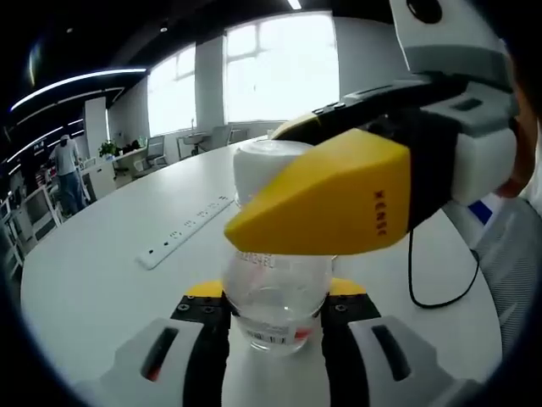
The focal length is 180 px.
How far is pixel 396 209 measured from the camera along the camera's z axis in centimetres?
4.4

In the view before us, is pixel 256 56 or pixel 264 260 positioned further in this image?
pixel 256 56

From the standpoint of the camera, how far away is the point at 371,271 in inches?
8.17

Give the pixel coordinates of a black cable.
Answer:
(426, 306)

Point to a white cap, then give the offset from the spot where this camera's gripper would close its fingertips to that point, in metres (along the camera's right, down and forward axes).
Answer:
(267, 161), offset (0.000, -0.063, -0.071)

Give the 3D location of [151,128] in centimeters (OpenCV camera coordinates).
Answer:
(-304.4, -179.4, 331.1)

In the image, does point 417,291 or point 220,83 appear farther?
point 220,83

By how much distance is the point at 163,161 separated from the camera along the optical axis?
7.675 ft

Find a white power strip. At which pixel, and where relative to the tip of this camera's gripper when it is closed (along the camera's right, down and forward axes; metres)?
(182, 231), offset (-0.173, 0.006, 0.177)

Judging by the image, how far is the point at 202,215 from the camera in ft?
1.166

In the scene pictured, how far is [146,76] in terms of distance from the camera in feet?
8.947

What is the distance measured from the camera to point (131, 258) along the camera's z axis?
22.4cm

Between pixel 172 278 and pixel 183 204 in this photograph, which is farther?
pixel 183 204

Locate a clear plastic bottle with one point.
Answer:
[275,283]

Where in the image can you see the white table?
(93, 280)

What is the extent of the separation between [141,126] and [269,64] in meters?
3.663

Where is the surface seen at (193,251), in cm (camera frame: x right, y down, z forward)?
(-13.1, 7.9, 25.6)

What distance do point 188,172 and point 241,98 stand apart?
227.8cm

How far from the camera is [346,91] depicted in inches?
70.91

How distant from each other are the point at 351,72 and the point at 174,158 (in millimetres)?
3048

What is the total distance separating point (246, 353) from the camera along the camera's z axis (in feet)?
0.400

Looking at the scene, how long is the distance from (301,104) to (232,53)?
1.501 metres
